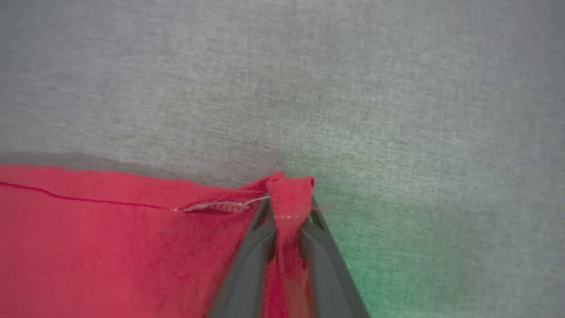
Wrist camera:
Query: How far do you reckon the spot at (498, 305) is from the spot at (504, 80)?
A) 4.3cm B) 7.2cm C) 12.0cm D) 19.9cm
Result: C)
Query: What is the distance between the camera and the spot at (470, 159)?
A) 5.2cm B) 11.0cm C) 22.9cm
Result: B)
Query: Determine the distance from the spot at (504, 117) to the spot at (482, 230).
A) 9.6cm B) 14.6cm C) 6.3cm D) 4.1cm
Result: C)
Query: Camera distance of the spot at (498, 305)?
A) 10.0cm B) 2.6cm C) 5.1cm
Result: A)
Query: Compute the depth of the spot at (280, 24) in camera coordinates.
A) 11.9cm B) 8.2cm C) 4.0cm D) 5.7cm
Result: A)
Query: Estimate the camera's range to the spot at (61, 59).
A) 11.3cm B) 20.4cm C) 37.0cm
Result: A)
